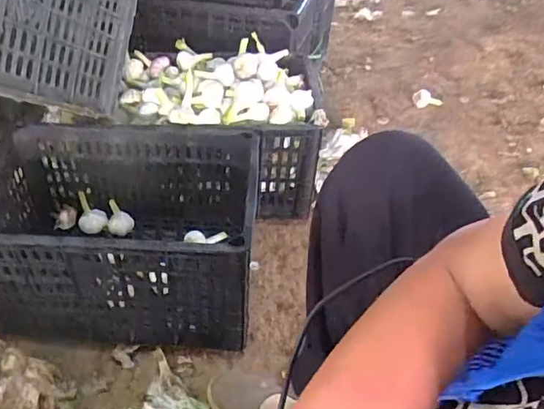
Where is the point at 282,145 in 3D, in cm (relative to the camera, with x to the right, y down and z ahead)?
(1.6, -10.4, 91.4)

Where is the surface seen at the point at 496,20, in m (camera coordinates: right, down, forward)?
(0.795, -0.662, 1.960)

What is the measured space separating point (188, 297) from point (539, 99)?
126.3cm

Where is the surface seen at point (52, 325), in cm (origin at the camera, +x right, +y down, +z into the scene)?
(-35.2, 19.5, 75.9)

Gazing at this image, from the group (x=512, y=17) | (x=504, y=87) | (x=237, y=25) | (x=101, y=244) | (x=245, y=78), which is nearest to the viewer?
(x=101, y=244)

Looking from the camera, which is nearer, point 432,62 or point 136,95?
point 136,95

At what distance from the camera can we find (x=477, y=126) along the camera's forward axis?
4.589 ft

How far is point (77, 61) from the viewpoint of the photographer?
744mm

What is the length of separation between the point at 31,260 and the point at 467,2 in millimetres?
2029

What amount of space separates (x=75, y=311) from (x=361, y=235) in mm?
478

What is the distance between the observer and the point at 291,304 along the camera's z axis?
873mm

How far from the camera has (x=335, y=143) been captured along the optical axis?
3.874 feet

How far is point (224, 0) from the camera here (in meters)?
1.17

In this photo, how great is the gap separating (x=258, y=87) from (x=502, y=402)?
0.75 m

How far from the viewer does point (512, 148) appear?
131.4 cm

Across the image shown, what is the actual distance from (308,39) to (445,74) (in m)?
0.53

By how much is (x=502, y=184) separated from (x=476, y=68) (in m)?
0.60

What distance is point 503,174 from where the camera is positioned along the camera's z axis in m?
1.24

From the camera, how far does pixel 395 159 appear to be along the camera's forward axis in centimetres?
49.3

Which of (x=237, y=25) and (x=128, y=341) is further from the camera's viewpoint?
(x=237, y=25)

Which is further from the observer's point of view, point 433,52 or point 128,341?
point 433,52

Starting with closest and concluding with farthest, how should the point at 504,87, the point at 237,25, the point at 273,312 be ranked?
the point at 273,312 → the point at 237,25 → the point at 504,87

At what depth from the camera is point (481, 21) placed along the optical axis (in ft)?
6.41
